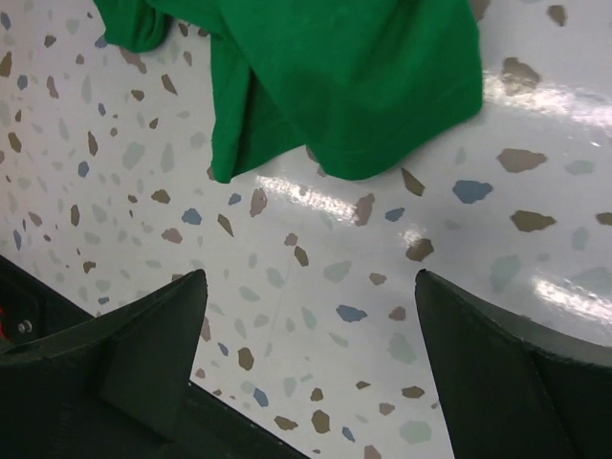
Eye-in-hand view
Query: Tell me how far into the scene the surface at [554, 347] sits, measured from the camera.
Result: 75 millimeters
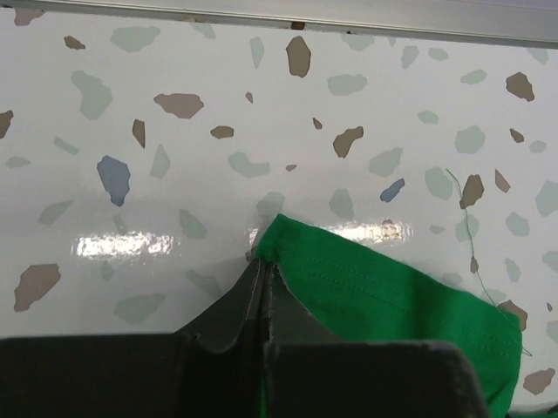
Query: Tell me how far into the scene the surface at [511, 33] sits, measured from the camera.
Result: 194 millimeters
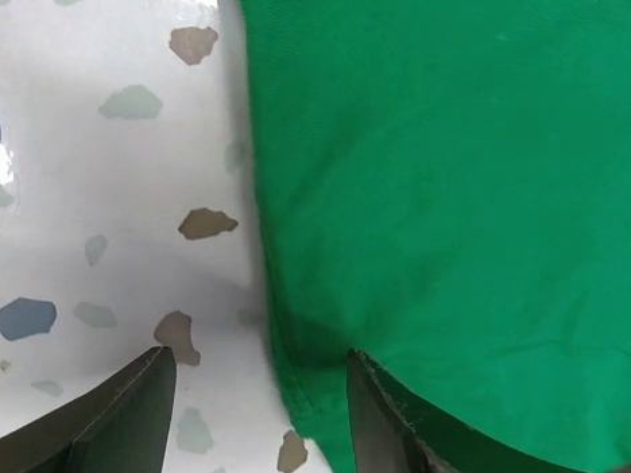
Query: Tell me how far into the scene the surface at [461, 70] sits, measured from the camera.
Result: 147 millimeters
